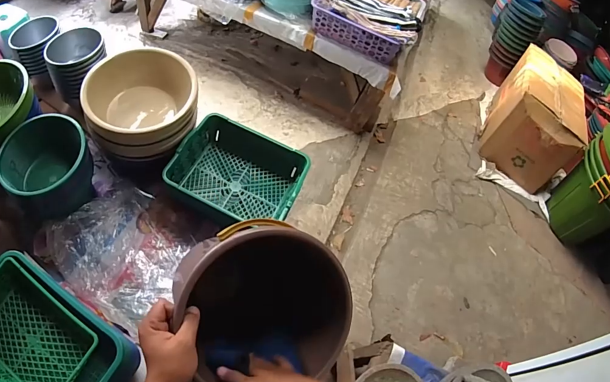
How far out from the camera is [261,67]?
2.03 meters

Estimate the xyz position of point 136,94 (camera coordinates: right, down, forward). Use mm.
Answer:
(-479, -283, 981)

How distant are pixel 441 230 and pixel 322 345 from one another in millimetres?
1368

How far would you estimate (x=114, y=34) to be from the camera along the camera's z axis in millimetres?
2008

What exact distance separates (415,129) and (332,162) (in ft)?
1.95

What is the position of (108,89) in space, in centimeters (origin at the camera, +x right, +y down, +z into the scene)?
(-53.4, -28.6, 90.3)

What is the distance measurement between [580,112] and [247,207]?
1962 millimetres

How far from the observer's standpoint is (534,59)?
6.018 ft

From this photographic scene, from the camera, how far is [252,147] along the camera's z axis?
1085 millimetres

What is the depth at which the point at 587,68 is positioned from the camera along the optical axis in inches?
111.55

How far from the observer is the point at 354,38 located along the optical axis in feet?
4.96

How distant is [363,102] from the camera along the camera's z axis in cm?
175.7

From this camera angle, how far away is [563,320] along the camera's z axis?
5.443 ft

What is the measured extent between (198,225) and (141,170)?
239mm

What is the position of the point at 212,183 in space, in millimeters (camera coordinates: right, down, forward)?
(-262, -20, 1041)

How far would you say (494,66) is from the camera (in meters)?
2.42

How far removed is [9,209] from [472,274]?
1938mm

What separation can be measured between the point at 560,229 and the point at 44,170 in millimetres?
2517
